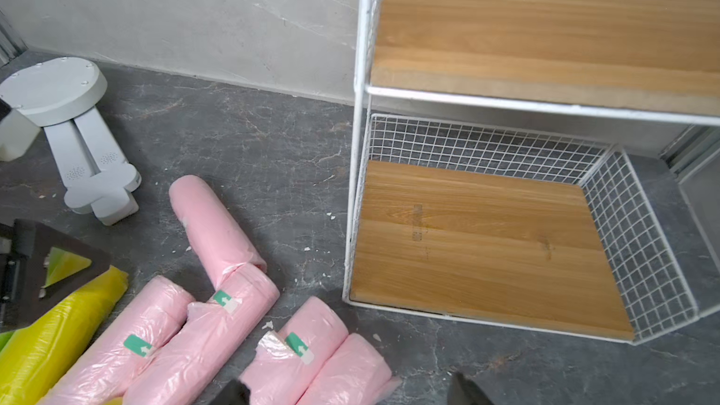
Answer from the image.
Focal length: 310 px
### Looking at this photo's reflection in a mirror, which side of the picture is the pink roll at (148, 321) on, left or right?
right

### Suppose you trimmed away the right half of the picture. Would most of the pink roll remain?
yes

